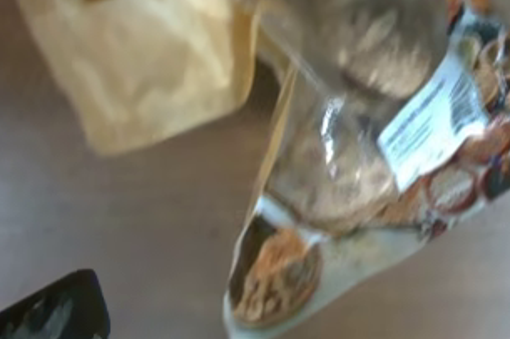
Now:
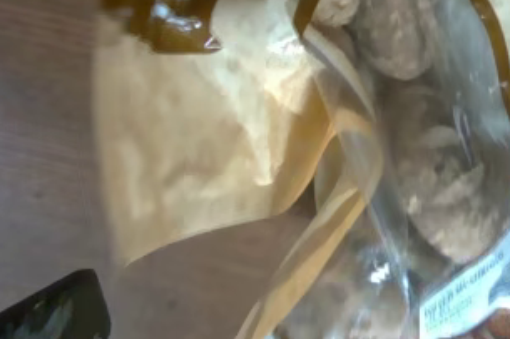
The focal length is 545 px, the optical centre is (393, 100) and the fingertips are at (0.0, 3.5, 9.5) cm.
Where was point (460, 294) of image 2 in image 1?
[413, 123]
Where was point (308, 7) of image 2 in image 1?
out of view
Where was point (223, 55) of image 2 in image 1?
out of view
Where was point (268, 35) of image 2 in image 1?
out of view
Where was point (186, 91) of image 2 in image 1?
[128, 25]
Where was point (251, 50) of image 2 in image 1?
out of view
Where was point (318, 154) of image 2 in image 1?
[252, 45]
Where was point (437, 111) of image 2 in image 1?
out of view
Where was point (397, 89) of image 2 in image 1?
out of view
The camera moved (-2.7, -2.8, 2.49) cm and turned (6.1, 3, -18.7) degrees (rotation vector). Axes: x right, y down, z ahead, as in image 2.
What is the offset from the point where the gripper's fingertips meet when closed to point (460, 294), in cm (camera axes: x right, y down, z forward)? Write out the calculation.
Match in image 1: (413, 123)
Lens distortion: small
With the camera's turn undone = (413, 123) rotated by (-6.1, -3, 18.7) degrees = (367, 181)
Disparity in y = 181 - 294 = -113 px
Pixels from centre = 181 - 100 = 81 px
Depth = (focal length * move down - pixels from centre * move ahead) / disparity = (545 * (-2.8) - 81 * 2.49) / (-113) = (-1526 - 201.69) / (-113) = -1727.69 / (-113) = 15.3 cm
Right of the camera = (x - centre x) * depth / focal length = (460 - 393) * 15.3 / 545 = 1.9 cm
Down from the camera = (y - centre y) * depth / focal length = (294 - 100) * 15.3 / 545 = 5.4 cm
Offset = (right, down, depth) - fingertips = (1.9, 5.4, 15.3) - (0.0, 3.5, 9.5) = (1.9, 1.9, 5.8) cm
Between the fingers? no
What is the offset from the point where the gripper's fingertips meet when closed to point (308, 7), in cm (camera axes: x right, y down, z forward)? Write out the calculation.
Match in image 1: out of view, so can't triangulate
Estimated depth ≈ 11.9 cm
Right of the camera = (x - centre x) * depth / focal length = (308 - 393) * 11.9 / 545 = -1.9 cm
Down from the camera = (y - centre y) * depth / focal length = (7 - 100) * 11.9 / 545 = -2.0 cm
Offset = (right, down, depth) - fingertips = (-1.9, -2.0, 11.9) - (0.0, 3.5, 9.5) = (-1.9, -5.5, 2.4) cm
Between the fingers? no
